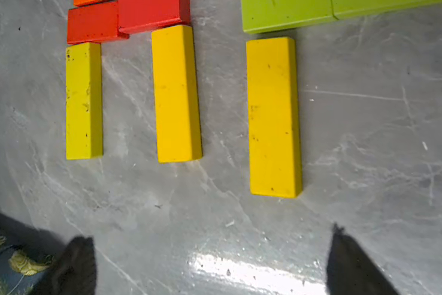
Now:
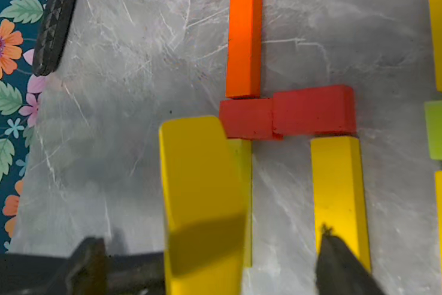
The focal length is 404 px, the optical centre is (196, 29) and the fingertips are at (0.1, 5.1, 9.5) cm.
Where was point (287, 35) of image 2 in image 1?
out of view
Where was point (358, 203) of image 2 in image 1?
[189, 79]
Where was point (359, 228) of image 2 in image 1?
[190, 99]
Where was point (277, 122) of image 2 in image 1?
[122, 21]
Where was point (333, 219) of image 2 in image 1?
[169, 95]
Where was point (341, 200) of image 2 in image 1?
[176, 79]
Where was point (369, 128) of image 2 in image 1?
[200, 17]
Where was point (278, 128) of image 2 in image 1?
[123, 26]
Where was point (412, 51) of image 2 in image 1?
out of view
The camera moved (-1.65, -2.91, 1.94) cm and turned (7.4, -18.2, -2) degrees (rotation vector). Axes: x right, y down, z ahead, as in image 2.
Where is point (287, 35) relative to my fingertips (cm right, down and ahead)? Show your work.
Same point in image 1: out of view, so can't triangulate
Depth by eye ≈ 33.5 cm
Right of the camera = (x - centre x) * depth / focal length = (287 - 196) * 33.5 / 404 = 7.5 cm
Down from the camera = (y - centre y) * depth / focal length = (35 - 29) * 33.5 / 404 = 0.5 cm
From the fingertips = (right, down, depth) - fingertips = (7.5, 0.5, 33.5) - (0.1, 5.1, 9.5) = (7.4, -4.6, 24.0) cm
If I closed now, would that point be between the fingertips? no
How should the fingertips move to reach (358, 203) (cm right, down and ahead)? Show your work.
Same point in image 1: (189, 79)
Lens distortion: small, but non-square pixels can throw off triangulation
Depth by eye ≈ 25.0 cm
Right of the camera ≈ 10.0 cm
Down from the camera ≈ 10.1 cm
From the fingertips = (right, down, depth) - fingertips = (10.0, 10.1, 25.0) - (0.1, 5.1, 9.5) = (9.9, 5.0, 15.5) cm
If I closed now, would that point be between the fingertips? no
